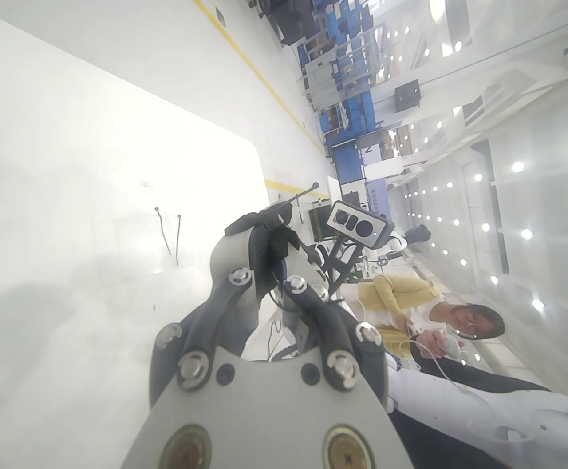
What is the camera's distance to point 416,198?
787.4cm

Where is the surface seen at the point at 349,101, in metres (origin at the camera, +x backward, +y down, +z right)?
(-5.357, -3.574, 2.065)

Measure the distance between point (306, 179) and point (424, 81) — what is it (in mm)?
4780

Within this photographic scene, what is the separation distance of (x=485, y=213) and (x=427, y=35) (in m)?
6.11

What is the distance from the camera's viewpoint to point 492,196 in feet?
23.15

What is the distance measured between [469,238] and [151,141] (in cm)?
1056.5

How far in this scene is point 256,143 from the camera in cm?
223.9

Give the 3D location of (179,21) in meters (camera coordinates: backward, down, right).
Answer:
(-1.470, -1.573, -0.694)

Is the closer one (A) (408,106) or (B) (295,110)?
(B) (295,110)

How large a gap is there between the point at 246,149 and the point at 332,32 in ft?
22.05

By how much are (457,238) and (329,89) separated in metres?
7.48

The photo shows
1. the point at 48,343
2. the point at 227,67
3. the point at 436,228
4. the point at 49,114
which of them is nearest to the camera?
the point at 48,343

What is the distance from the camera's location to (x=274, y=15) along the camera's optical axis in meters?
3.17

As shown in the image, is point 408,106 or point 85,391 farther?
point 408,106

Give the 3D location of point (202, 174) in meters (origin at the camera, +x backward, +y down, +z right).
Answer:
(-0.476, -0.141, -0.170)

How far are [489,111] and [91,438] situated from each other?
31.292ft

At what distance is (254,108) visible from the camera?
2.35 meters

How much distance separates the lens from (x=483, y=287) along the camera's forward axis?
7.80 m

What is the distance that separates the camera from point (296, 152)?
3.46m

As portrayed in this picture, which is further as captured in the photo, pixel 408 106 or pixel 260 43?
pixel 408 106

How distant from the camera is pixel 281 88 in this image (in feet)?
10.80

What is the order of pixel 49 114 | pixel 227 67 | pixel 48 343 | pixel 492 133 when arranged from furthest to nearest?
1. pixel 492 133
2. pixel 227 67
3. pixel 49 114
4. pixel 48 343

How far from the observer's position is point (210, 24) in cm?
180.1
